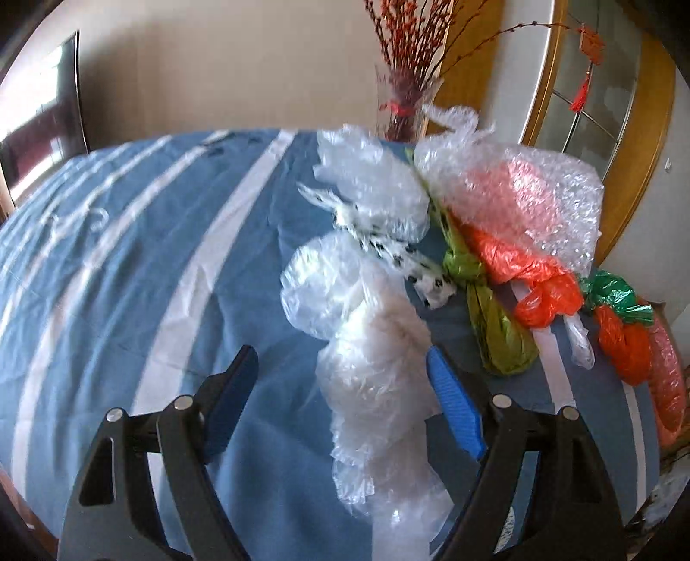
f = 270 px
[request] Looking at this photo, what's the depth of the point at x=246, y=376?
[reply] Maybe 10 cm.
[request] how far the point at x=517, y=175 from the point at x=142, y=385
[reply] ~29 cm
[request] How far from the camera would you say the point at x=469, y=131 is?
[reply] I'd say 15 cm.
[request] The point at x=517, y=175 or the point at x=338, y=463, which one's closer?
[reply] Pretty sure it's the point at x=338, y=463.
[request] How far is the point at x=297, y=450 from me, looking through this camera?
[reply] Roughly 11 cm from the viewpoint.
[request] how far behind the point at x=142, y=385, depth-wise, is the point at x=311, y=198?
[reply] The gap is 14 cm.
